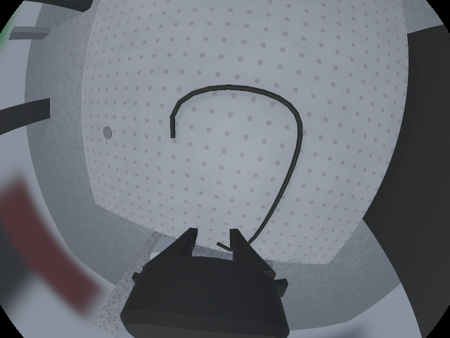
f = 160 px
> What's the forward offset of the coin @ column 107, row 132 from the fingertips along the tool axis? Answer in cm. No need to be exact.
11 cm
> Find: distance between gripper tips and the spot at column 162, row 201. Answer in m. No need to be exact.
0.15 m
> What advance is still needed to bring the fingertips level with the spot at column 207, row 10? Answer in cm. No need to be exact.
6 cm
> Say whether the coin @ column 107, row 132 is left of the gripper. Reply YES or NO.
YES
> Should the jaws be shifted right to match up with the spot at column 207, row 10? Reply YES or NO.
NO
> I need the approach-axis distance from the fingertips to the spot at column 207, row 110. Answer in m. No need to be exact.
0.08 m
